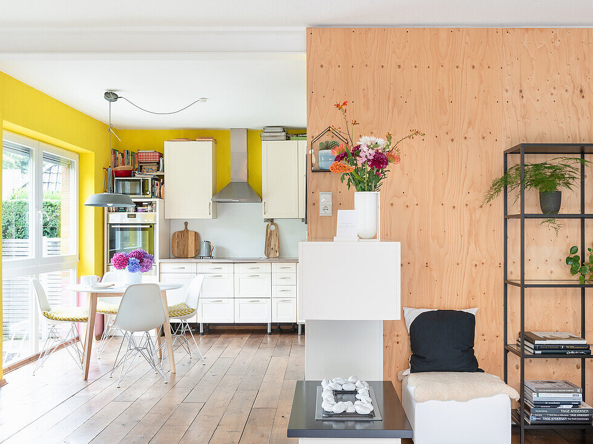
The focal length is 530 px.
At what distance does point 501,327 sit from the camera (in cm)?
331

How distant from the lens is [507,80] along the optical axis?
131 inches

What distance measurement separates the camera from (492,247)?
331 centimetres

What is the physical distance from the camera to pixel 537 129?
3.32 m

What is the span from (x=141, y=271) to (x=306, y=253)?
2863 mm

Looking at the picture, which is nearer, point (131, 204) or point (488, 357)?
point (488, 357)

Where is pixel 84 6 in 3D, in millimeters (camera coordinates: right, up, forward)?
(-1245, 1269, 3124)

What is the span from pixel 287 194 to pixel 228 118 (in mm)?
1190

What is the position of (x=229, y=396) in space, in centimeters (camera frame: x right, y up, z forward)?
(-51, -135, 408)

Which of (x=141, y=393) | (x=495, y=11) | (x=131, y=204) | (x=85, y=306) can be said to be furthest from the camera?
(x=85, y=306)

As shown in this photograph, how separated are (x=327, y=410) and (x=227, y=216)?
197 inches

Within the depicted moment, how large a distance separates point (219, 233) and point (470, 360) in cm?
454

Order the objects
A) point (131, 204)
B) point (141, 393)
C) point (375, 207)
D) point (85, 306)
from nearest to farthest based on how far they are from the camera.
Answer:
point (375, 207)
point (141, 393)
point (131, 204)
point (85, 306)

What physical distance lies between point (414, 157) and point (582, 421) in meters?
1.82

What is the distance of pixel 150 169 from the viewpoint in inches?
267

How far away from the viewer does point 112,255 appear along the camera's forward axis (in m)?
6.63

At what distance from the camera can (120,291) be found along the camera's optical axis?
15.0ft

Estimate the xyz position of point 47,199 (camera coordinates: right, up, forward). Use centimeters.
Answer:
(-264, 24, 564)

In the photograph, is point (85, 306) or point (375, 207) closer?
point (375, 207)

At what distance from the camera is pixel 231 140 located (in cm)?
687

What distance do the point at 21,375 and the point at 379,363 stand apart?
11.2 ft

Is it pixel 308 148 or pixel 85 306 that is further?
pixel 85 306

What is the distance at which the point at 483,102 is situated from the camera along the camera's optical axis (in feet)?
10.9
